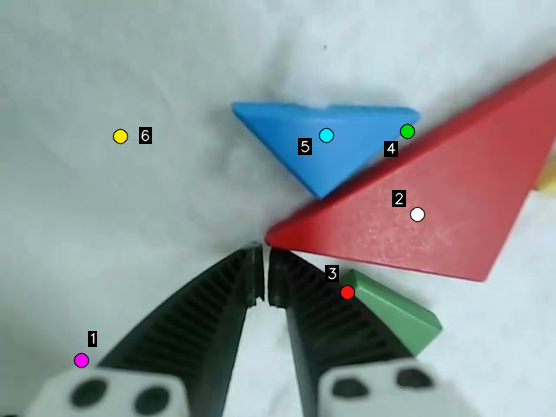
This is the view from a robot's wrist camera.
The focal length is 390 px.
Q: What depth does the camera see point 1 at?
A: 139mm
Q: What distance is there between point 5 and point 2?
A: 35mm
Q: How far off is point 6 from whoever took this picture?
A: 109mm
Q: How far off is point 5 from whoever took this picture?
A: 100mm
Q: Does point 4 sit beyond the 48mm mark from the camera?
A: yes
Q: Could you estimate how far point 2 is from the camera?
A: 111mm
